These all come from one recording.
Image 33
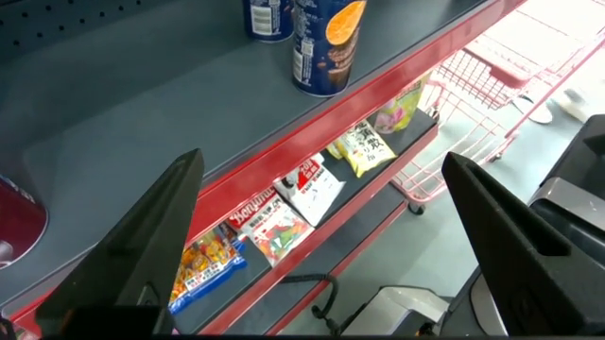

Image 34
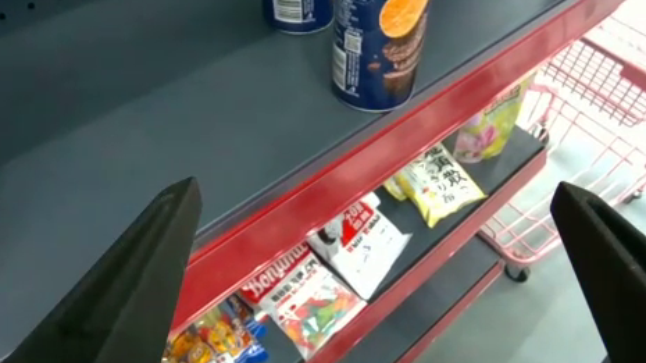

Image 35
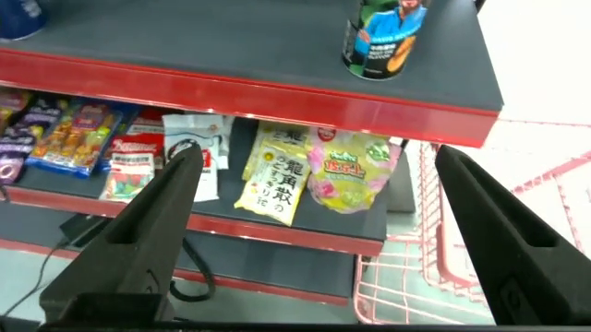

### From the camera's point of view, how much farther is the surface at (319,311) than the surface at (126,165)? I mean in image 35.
35.1 centimetres

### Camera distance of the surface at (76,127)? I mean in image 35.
74.6 centimetres

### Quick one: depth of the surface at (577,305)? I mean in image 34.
127.7 centimetres

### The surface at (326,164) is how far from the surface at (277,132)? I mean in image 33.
49.8 centimetres

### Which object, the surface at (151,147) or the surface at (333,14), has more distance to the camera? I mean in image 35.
the surface at (151,147)

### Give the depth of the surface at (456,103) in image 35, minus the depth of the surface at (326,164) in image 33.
-51.7 centimetres

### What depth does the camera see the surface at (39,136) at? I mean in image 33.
30.4 centimetres

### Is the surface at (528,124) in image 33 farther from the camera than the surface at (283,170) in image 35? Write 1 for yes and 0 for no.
1

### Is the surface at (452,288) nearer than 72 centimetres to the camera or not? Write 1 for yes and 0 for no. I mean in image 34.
0

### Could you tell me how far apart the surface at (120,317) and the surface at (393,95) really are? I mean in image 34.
29.9 centimetres

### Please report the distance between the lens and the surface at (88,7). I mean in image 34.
45.0 centimetres

